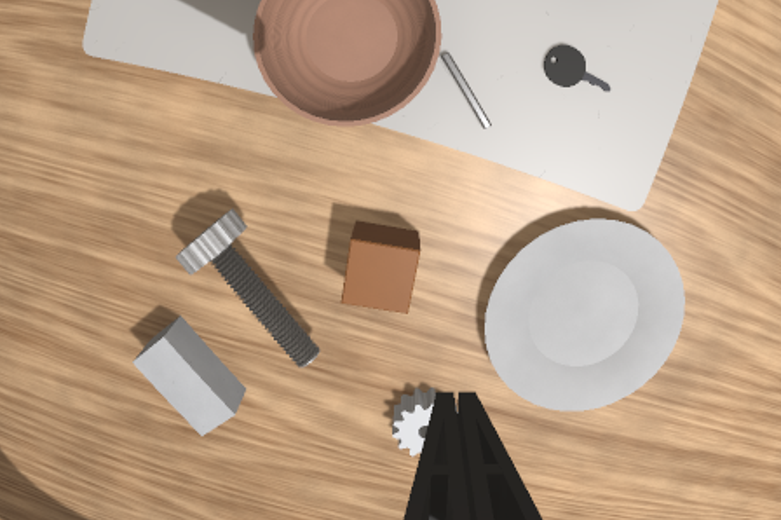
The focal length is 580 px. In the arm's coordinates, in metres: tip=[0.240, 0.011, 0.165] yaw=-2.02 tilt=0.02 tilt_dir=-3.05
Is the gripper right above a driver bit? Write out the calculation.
Driver bit: at (466, 89)
Going straight down, the gripper lands at: (421, 173)
Gap right in the image ≈ 0.026 m
Gap up in the image ≈ 0.054 m
Image right, in the arm's axes = (cos(yaw), sin(yaw)) = (cos(-2.02), sin(-2.02)) = (-0.434, -0.901)
Image up, in the arm's axes = (-sin(yaw), cos(yaw)) = (0.901, -0.434)
Move = gap right × image right + gap up × image up = 0.026 × (-0.434, -0.901) + 0.054 × (0.901, -0.434) = (0.037, -0.047) m
New position = tip + move = (0.240, 0.011) + (0.037, -0.047) = (0.277, -0.036) m
Distance to move = √(0.037² + (-0.047)²) = 0.060 m
Lined up (within 0.02 m)? 0.060 ≥ 0.02, so no
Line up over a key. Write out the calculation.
Key: at (569, 68)
Going straight down, the gripper lands at: (421, 173)
Gap right in the image ≈ 0.090 m
Gap up in the image ≈ 0.071 m
Image right, in the arm's axes = (cos(yaw), sin(yaw)) = (cos(-2.02), sin(-2.02)) = (-0.434, -0.901)
Image up, in the arm's axes = (-sin(yaw), cos(yaw)) = (0.901, -0.434)
Move = gap right × image right + gap up × image up = 0.090 × (-0.434, -0.901) + 0.071 × (0.901, -0.434) = (0.025, -0.112) m
New position = tip + move = (0.240, 0.011) + (0.025, -0.112) = (0.265, -0.101) m
Distance to move = √(0.025² + (-0.112)²) = 0.115 m
Lined up before moving (within 0.02 m)? 0.115 ≥ 0.02, so no
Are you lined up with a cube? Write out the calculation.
Cube: at (380, 267)
Going straight down, the gripper lands at: (421, 173)
Gap right in the image ≈ -0.024 m
Gap up in the image ≈ -0.048 m
Image right, in the arm's axes = (cos(yaw), sin(yaw)) = (cos(-2.02), sin(-2.02)) = (-0.434, -0.901)
Image up, in the arm's axes = (-sin(yaw), cos(yaw)) = (0.901, -0.434)
Move = gap right × image right + gap up × image up = -0.024 × (-0.434, -0.901) + (-0.048) × (0.901, -0.434) = (-0.033, 0.042) m
New position = tip + move = (0.240, 0.011) + (-0.033, 0.042) = (0.207, 0.053) m
Distance to move = √((-0.033)² + 0.042²) = 0.053 m
Lined up (within 0.02 m)? 0.053 ≥ 0.02, so no
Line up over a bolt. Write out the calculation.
Bolt: at (248, 285)
Going straight down, the gripper lands at: (421, 173)
Gap right in the image ≈ -0.109 m
Gap up in the image ≈ -0.065 m
Image right, in the arm's axes = (cos(yaw), sin(yaw)) = (cos(-2.02), sin(-2.02)) = (-0.434, -0.901)
Image up, in the arm's axes = (-sin(yaw), cos(yaw)) = (0.901, -0.434)
Move = gap right × image right + gap up × image up = -0.109 × (-0.434, -0.901) + (-0.065) × (0.901, -0.434) = (-0.011, 0.126) m
New position = tip + move = (0.240, 0.011) + (-0.011, 0.126) = (0.229, 0.137) m
Distance to move = √((-0.011)² + 0.126²) = 0.126 m
Lined up before moving (within 0.02 m)? 0.126 ≥ 0.02, so no
